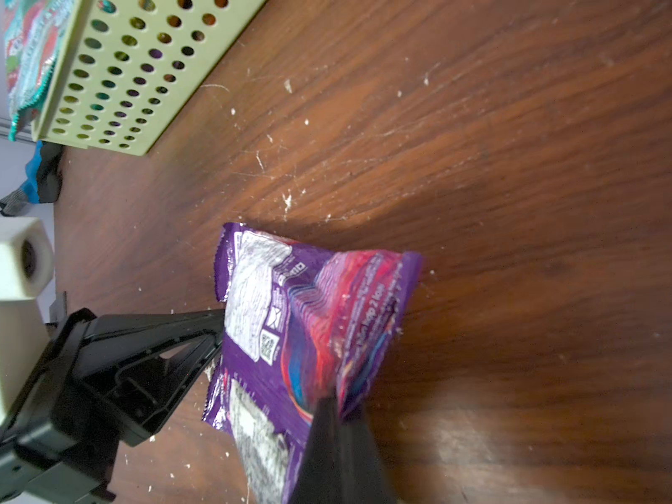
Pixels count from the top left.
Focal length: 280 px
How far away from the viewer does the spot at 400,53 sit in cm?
13.4
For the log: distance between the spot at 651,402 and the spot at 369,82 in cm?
15.2
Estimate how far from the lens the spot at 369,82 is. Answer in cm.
14.3
